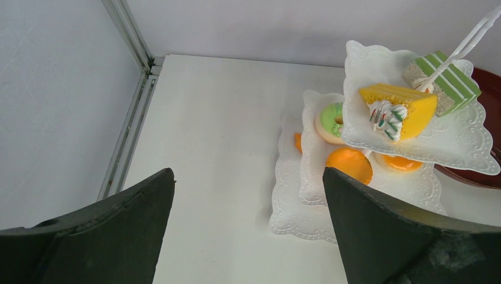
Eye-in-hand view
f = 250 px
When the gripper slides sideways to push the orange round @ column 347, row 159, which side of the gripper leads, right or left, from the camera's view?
right
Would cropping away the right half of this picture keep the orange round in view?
no
